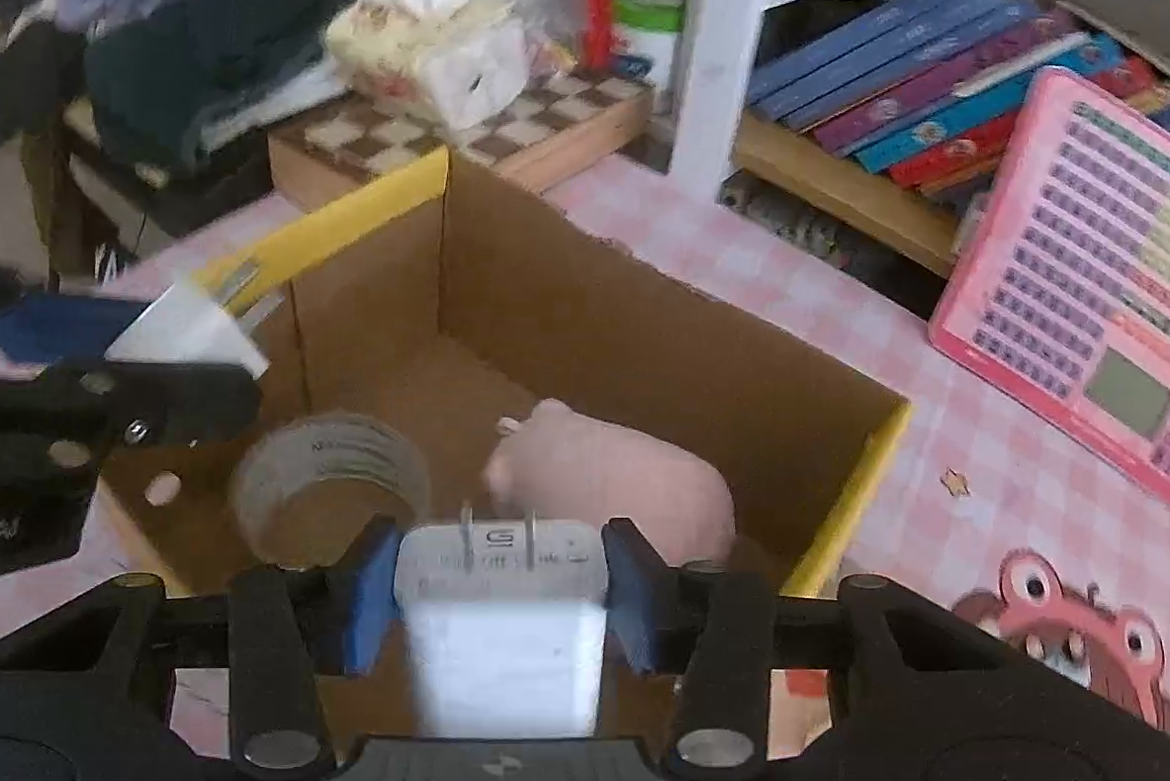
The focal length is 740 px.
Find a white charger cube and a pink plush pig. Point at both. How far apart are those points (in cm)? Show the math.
White charger cube: at (502, 605), depth ≈ 11.8 cm
Pink plush pig: at (574, 466), depth ≈ 27.5 cm
Offset across the image ≈ 2.9 cm
Depth offset = 27.5 - 11.8 = 15.7 cm
Distance = √(offset across the image² + depth offset²) = √(2.9² + 15.7²) = 16.0 cm
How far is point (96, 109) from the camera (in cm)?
53.0
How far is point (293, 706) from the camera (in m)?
0.063
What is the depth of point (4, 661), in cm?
6.3
